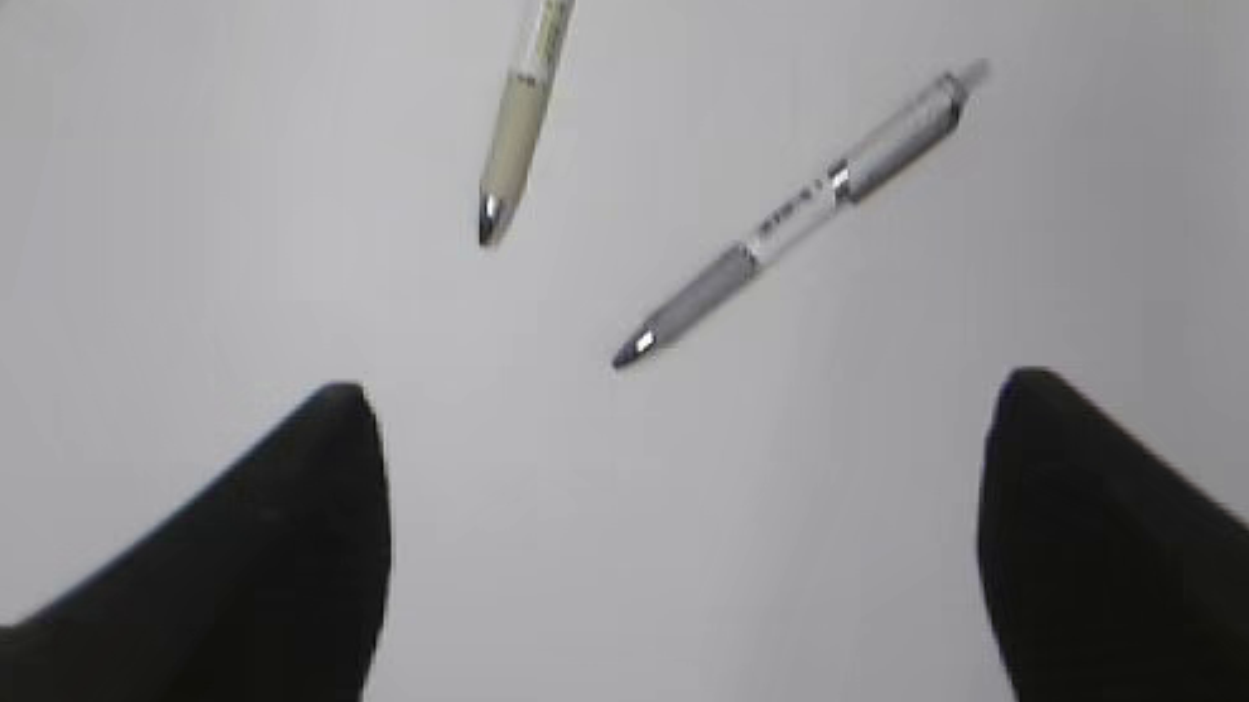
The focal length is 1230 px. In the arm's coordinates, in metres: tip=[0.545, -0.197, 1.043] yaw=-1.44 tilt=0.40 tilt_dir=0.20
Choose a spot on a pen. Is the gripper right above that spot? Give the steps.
Pen: at (854, 178)
Going straight down, the gripper lands at: (702, 276)
Offset right in the image: about 0.045 m
Offset up in the image: about 0.029 m
Image right, in the arm's axes = (cos(yaw), sin(yaw)) = (cos(-1.44), sin(-1.44)) = (0.130, -0.991)
Image up, in the arm's axes = (-sin(yaw), cos(yaw)) = (0.991, 0.130)
Move = offset right * image right + offset up * image up = 0.045 * (0.130, -0.991) + 0.029 * (0.991, 0.130) = (0.035, -0.041) m
New position = tip + move = (0.545, -0.197) + (0.035, -0.041) = (0.580, -0.238) m
Distance to move = sqrt(0.035^2 + (-0.041)^2) = 0.054 m
Lined up (within 0.02 m)? 0.054 >= 0.02, so no
